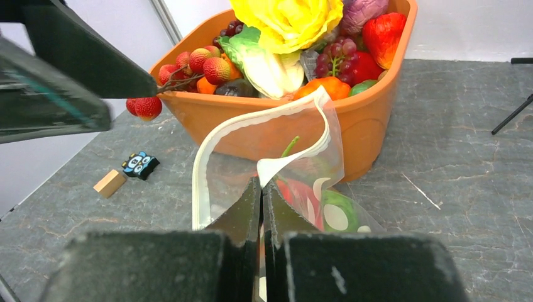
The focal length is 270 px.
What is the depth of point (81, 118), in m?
0.127
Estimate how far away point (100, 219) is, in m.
0.490
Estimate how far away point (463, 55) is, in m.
0.509
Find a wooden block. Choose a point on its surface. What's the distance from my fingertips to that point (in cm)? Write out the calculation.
Where the fingertips would meet: pixel (262, 182), depth ≈ 15.0 cm
Wooden block: pixel (114, 180), depth ≈ 52.5 cm
Forward = object depth - fingertip depth = 52.5 - 15.0 = 37.5 cm
Right of the fingertips ≈ -29.2 cm
Down from the fingertips ≈ 3.9 cm
Straight-line distance = √(forward² + right² + down²) = √(37.5² + (-29.2)² + 3.9²) = 47.7 cm
